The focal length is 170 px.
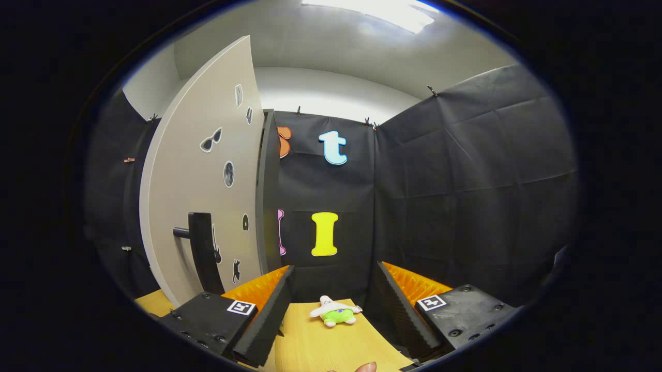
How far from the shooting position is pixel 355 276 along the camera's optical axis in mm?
1020

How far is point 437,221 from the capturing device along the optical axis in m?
0.628

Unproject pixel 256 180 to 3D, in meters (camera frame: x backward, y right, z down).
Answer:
(-0.404, -0.198, -0.030)

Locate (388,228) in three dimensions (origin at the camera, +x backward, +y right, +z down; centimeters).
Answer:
(-96.4, 34.9, 27.0)

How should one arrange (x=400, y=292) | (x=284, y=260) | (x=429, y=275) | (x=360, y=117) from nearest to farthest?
(x=400, y=292) < (x=429, y=275) < (x=284, y=260) < (x=360, y=117)

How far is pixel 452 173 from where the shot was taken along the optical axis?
1.875 feet

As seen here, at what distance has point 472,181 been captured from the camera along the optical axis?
0.468m

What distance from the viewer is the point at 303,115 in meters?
1.038

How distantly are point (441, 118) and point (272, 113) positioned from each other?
0.743 metres

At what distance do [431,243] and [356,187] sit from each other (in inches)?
25.19

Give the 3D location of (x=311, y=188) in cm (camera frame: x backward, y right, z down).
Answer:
(-100.5, -12.5, -1.1)

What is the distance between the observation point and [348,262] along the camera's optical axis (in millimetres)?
1023

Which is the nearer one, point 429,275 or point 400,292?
point 400,292

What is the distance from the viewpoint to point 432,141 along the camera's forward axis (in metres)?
0.679

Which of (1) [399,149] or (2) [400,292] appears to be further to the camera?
(1) [399,149]

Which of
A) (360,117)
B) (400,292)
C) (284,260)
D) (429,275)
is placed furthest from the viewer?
(360,117)

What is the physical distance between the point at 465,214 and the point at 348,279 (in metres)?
0.898

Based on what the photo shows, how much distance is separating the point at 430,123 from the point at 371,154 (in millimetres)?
562

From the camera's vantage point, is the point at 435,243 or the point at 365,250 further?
the point at 365,250

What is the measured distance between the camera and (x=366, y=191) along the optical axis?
112.9 centimetres

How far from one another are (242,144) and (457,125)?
79.3 centimetres

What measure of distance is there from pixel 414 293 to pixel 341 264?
3.456 feet

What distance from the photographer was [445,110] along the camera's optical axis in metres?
0.567
